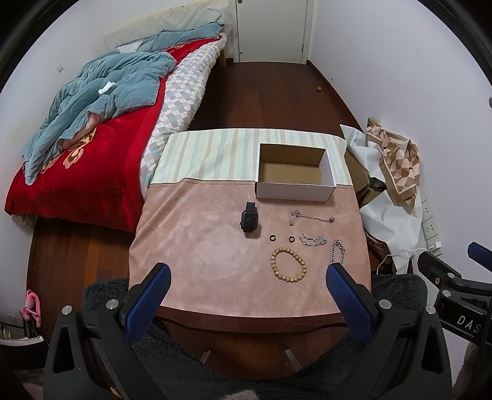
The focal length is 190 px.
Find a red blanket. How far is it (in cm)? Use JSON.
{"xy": [91, 184], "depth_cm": 47.6}
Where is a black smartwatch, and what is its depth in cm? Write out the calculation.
Location: (250, 214)
Edge pixels: (248, 232), (251, 202)
Span in pixels = √((251 − 248)² + (232 − 202)²) = 30 px
True span ≈ 6.7 cm
Distance from the camera = focal length × true span / span in pixels = 190 × 6.7 / 30 = 42.4 cm
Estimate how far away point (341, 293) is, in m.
0.088
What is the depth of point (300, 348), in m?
0.637
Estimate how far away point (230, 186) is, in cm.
47.7
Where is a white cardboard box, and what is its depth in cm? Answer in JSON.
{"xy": [289, 172], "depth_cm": 49.1}
